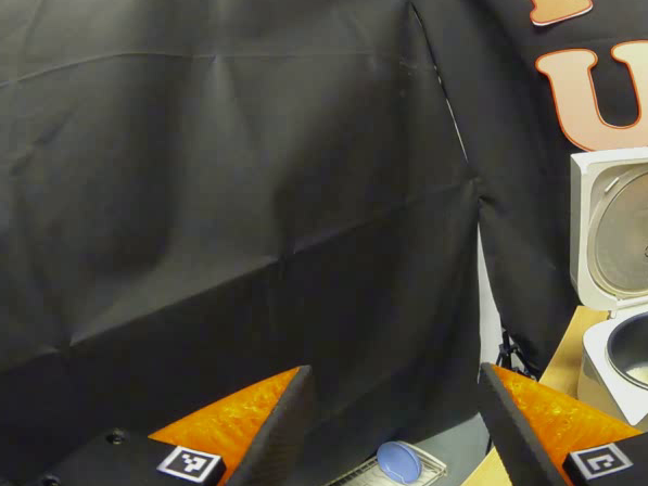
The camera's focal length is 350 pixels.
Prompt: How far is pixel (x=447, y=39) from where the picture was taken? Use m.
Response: 0.810 m

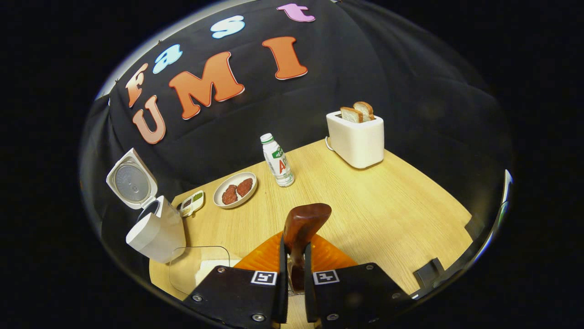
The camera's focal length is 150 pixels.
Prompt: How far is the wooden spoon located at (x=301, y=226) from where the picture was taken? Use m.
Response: 0.083 m

